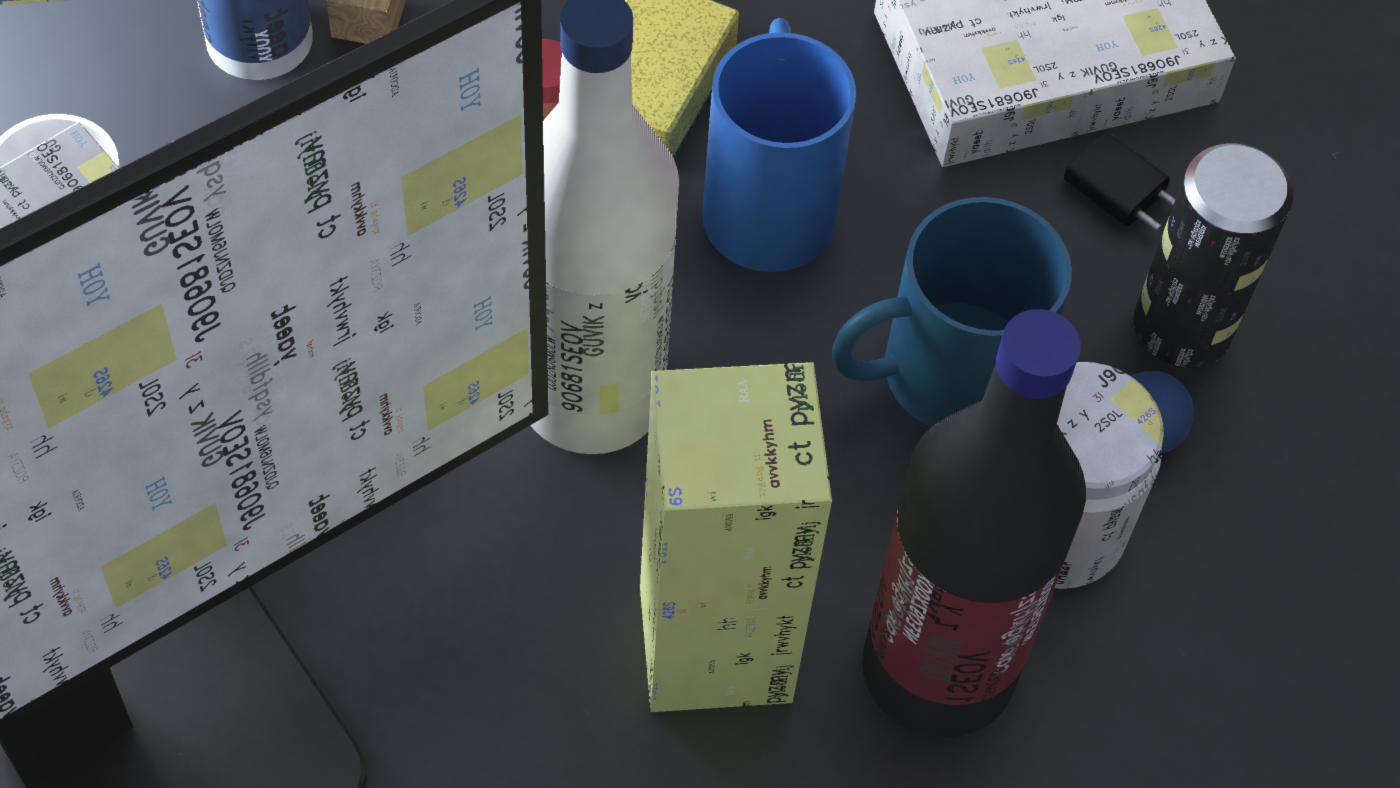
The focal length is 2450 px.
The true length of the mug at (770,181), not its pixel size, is 13.0 cm.
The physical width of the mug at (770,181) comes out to 7.1 cm.
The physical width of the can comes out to 5.2 cm.
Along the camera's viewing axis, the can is 119.4 cm out.
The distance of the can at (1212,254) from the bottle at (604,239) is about 31.2 cm.
